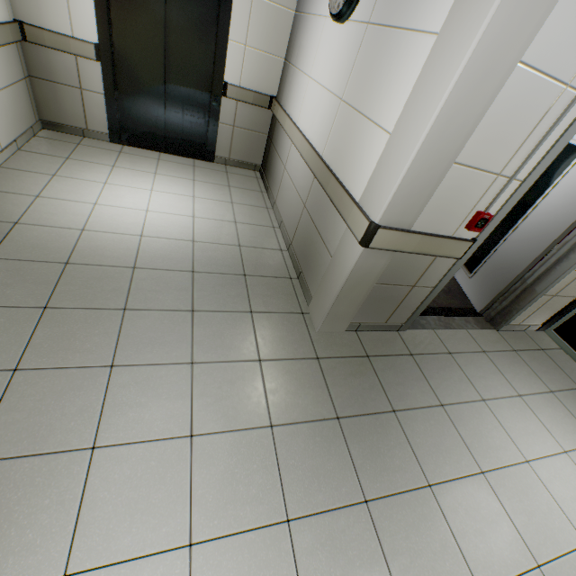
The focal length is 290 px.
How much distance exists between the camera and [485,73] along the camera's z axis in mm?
1396

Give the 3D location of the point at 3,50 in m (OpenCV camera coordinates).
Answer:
(-3.04, -2.53, 3.08)

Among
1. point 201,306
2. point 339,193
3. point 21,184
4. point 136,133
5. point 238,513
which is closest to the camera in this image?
point 238,513

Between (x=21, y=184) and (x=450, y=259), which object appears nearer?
(x=450, y=259)

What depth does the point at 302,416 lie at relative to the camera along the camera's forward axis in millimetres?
2012

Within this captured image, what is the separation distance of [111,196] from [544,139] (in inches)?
152

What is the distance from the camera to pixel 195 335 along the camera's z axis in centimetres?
225

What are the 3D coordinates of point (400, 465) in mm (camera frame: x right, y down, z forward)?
(759, 1204, 1950)

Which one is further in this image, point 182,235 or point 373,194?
point 182,235

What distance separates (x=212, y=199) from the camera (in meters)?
3.88

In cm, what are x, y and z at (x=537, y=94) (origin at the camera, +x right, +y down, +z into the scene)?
(135, -105, 156)

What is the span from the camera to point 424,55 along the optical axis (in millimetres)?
1607

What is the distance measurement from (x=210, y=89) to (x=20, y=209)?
9.66 ft

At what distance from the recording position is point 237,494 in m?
1.58

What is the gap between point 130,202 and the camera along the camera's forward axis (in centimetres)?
329

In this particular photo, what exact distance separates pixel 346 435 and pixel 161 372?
4.42 ft

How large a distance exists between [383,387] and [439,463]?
610 mm

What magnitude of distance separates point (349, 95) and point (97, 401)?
2841 millimetres

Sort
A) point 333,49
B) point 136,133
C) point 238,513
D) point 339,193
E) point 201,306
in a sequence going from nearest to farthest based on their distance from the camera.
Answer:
1. point 238,513
2. point 339,193
3. point 201,306
4. point 333,49
5. point 136,133

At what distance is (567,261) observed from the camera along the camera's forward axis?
113 inches

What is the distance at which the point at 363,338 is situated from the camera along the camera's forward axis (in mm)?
2740

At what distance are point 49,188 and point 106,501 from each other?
314 cm
